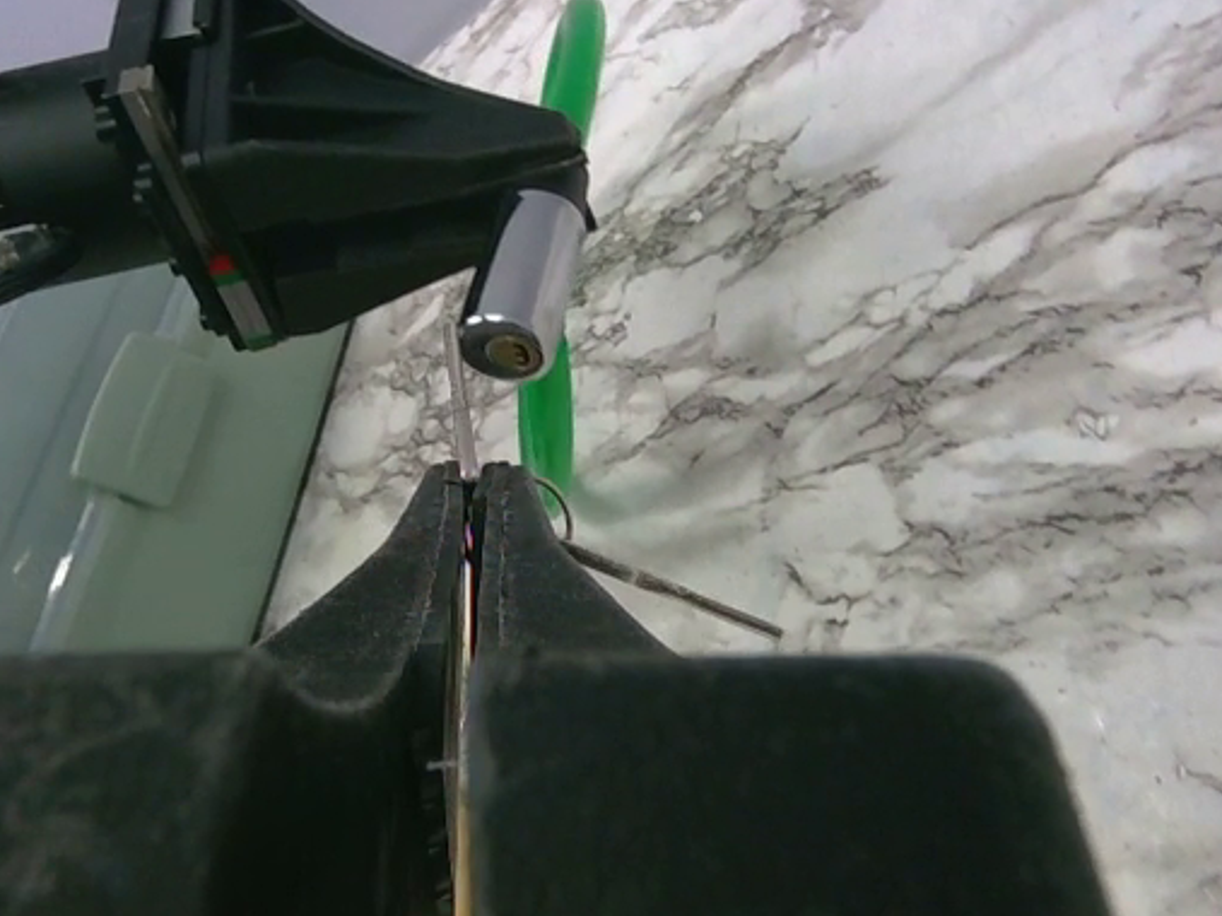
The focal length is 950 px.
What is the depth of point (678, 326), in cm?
37.0
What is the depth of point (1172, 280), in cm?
22.7
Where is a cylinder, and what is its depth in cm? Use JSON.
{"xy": [521, 285], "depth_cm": 19.9}
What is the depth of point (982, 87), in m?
0.300
